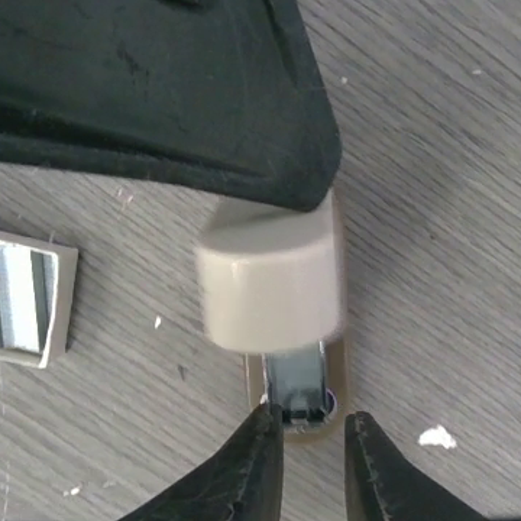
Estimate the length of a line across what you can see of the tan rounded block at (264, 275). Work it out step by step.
True size ≈ 2.6 cm
Opposite edges: (200, 280), (343, 270)
Size in pixels = √((343 − 200)² + (280 − 270)²) = 143 px
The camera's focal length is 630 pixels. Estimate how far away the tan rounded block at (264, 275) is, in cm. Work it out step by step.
Distance from the camera = focal length × true size ÷ size in pixels = 630 × 2.6 ÷ 143 = 11.5 cm
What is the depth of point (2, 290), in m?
0.16
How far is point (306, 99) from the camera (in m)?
0.09
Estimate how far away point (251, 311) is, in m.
0.11
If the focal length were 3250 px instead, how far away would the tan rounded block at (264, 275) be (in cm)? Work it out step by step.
Distance from the camera = focal length × true size ÷ size in pixels = 3250 × 2.6 ÷ 143 = 59.1 cm
